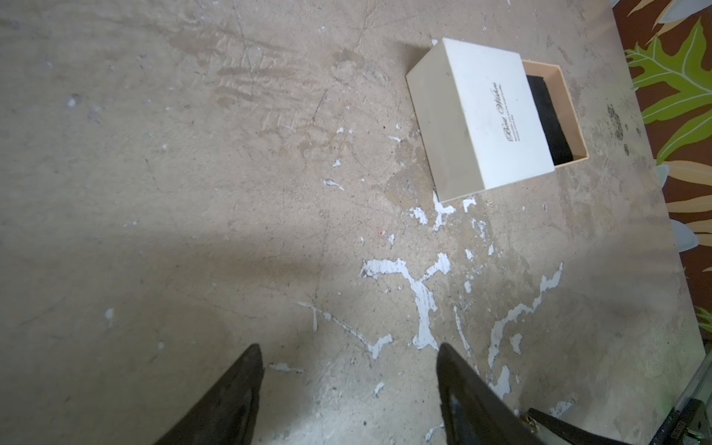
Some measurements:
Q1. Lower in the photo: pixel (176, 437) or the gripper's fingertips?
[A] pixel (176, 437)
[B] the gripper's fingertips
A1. A

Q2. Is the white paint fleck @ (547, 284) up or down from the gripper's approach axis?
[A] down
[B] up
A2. A

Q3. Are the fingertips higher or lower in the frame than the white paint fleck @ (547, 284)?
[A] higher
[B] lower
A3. B

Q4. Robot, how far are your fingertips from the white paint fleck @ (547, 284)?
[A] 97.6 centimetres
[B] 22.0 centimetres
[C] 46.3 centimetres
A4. B

